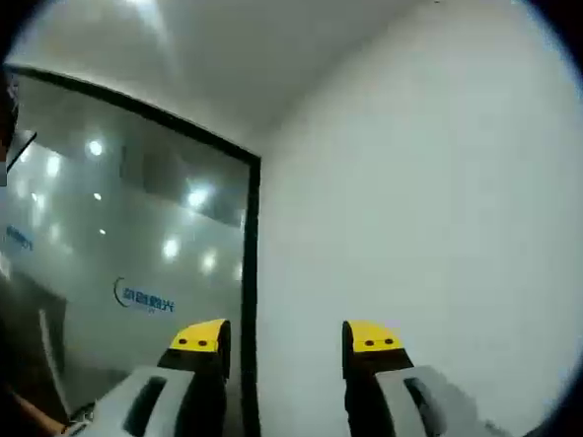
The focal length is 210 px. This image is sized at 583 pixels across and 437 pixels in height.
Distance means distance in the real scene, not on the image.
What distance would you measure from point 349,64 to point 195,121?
3.354 ft

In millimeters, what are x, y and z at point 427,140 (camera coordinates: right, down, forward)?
(402, -233, 491)

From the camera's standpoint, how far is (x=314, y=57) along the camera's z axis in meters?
0.914

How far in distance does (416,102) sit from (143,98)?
1.432m

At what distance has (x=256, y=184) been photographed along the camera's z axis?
1.305 meters

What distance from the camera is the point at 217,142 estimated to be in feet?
4.012

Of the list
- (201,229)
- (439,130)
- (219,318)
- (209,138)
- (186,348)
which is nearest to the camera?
(186,348)

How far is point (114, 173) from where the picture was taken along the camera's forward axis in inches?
26.54

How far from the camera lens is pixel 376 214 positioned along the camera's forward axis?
0.567 m

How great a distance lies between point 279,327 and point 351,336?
2.311 feet

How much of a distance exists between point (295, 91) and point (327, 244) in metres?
0.960

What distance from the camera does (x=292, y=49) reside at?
33.99 inches

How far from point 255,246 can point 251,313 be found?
345 mm

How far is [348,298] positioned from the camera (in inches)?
21.11

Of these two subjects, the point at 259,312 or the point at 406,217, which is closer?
the point at 406,217

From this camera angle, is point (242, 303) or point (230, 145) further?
point (230, 145)

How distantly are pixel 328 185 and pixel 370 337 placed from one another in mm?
722

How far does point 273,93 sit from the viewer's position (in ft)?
3.603

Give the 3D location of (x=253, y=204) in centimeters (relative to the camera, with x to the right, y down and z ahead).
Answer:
(-22.4, -8.1, 120.5)

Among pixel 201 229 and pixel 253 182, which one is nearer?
pixel 201 229

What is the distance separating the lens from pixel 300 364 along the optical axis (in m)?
0.553

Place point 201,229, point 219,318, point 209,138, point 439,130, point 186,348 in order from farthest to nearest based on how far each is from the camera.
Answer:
point 209,138
point 201,229
point 219,318
point 439,130
point 186,348

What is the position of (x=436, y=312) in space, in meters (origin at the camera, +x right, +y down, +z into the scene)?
(0.316, 0.201, 0.339)
